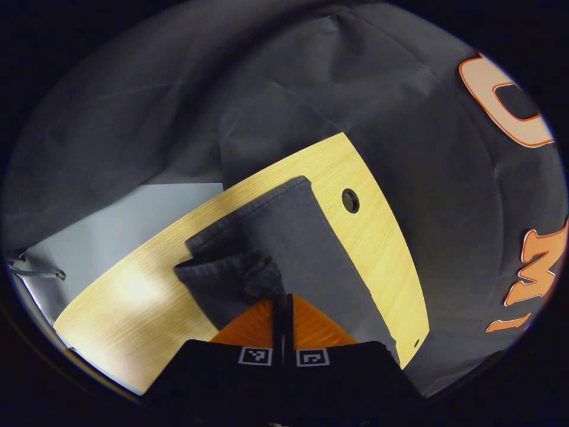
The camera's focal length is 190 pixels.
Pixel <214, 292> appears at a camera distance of 191 mm.
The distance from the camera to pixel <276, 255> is 263 mm.
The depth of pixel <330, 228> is 329 mm.
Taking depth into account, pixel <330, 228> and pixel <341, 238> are 34 mm apart.
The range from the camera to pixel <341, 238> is 340 mm.
